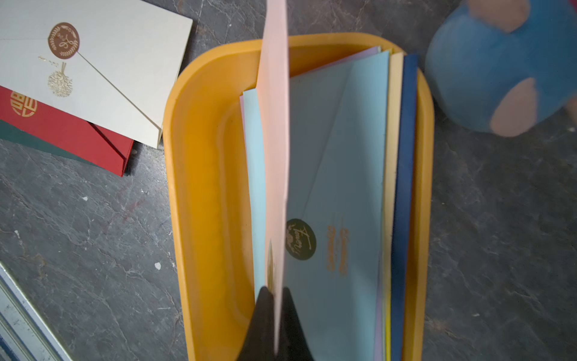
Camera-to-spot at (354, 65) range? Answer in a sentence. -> The spot at (354, 65) sits about 4.4 inches away.
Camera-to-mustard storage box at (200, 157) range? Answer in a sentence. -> The mustard storage box at (200, 157) sits about 6.2 inches away.
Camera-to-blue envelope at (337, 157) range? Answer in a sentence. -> The blue envelope at (337, 157) sits about 4.8 inches away.
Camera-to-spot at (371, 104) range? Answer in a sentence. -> The spot at (371, 104) sits about 4.3 inches away.
